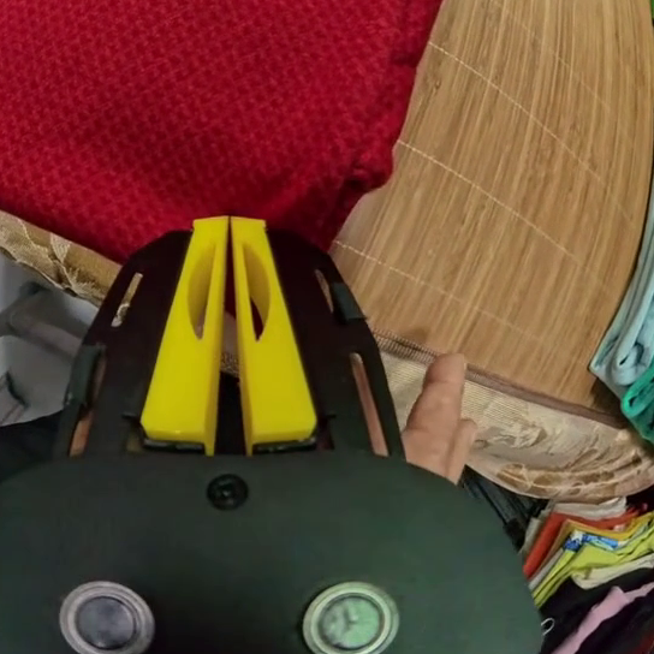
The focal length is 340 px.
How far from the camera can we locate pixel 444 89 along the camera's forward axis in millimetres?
178

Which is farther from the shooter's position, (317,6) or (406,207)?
(406,207)

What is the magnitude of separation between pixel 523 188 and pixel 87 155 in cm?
28.0

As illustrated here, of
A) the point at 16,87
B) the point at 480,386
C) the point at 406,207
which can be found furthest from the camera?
the point at 480,386

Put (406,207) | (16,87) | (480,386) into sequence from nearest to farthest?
(16,87), (406,207), (480,386)

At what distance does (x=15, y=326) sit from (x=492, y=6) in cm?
97.1

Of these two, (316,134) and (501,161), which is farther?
(501,161)

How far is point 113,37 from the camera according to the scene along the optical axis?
9.5 cm

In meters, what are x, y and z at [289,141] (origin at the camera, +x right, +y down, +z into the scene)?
(-0.014, -0.083, 0.136)

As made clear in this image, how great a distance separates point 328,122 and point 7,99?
172 mm

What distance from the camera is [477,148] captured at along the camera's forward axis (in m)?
0.197

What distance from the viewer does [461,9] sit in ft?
0.527

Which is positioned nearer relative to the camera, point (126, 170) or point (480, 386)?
point (126, 170)

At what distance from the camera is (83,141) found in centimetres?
11.3

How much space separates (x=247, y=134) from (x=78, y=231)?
0.100 metres

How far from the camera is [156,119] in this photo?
4.67 inches

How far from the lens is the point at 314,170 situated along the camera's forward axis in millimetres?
140

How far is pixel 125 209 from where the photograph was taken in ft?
0.433

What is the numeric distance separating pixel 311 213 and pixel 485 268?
0.465 ft

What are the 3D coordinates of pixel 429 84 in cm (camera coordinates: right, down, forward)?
(7.5, -14.3, 17.5)

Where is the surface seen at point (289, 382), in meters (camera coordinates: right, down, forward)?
(-0.008, 0.012, 0.075)

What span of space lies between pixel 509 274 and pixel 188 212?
22.2 centimetres

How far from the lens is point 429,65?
0.559ft
